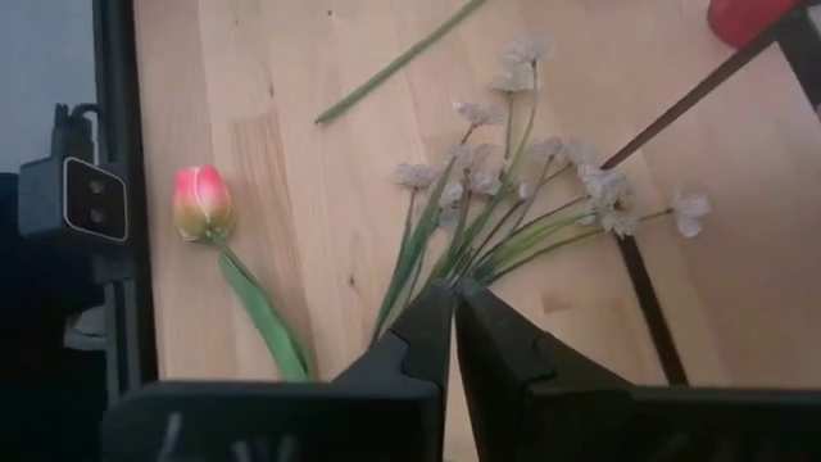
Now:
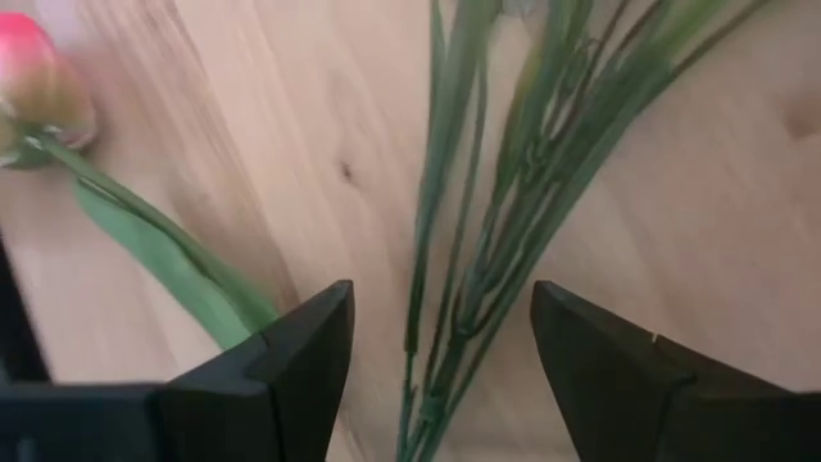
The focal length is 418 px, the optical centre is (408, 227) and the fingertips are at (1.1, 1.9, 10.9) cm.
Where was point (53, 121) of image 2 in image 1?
[220, 225]
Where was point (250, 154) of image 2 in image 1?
[306, 261]
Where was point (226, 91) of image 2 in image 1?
[301, 228]
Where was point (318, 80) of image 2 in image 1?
[348, 234]
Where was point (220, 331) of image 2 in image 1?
[274, 348]
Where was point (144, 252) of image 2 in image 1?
[246, 298]
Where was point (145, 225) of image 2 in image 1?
[251, 285]
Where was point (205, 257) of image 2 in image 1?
[277, 308]
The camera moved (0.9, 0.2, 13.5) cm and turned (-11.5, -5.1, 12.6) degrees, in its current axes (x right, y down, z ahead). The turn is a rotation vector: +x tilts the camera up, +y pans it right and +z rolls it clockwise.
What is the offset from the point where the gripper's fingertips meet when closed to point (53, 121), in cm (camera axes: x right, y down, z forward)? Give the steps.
In image 1: (220, 225)
Lens distortion: small
With the camera's turn undone = (220, 225) rotated by (11.5, 5.1, -12.6) degrees = (256, 179)
Shift in x = 256 − 53 = 203 px
Pixels from centre = 256 − 408 = -152 px
Depth = (focal length × move right − pixels from centre × move ahead) / shift = (418 × 0.9 − (-152) × 13.5) / 203 = (376.2 − (-2052)) / 203 = 2428.2 / 203 = 12.0 cm
Right of the camera ≈ -10.4 cm
Down from the camera ≈ -3.1 cm
From the fingertips = (right, down, depth) − fingertips = (-10.4, -3.1, 12.0) − (1.1, 1.9, 10.9) = (-11.5, -5.0, 1.1) cm
Between the fingers? no
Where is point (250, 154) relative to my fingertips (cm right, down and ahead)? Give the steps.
In image 1: (306, 261)
Lens distortion: small
With the camera's turn undone = (306, 261) rotated by (11.5, 5.1, -12.6) degrees = (345, 195)
Shift in x = 345 − 250 = 95 px
Pixels from centre = 345 − 408 = -63 px
Depth = (focal length × move right − pixels from centre × move ahead) / shift = (418 × 0.9 − (-63) × 13.5) / 95 = (376.2 − (-850.5)) / 95 = 1226.7 / 95 = 12.9 cm
Right of the camera = (x − centre x) × depth / focal length = (250 − 408) × 12.9 / 418 = -4.9 cm
Down from the camera = (y − centre y) × depth / focal length = (154 − 227) × 12.9 / 418 = -2.3 cm
From the fingertips = (right, down, depth) − fingertips = (-4.9, -2.3, 12.9) − (1.1, 1.9, 10.9) = (-6.0, -4.2, 2.0) cm
Between the fingers? no
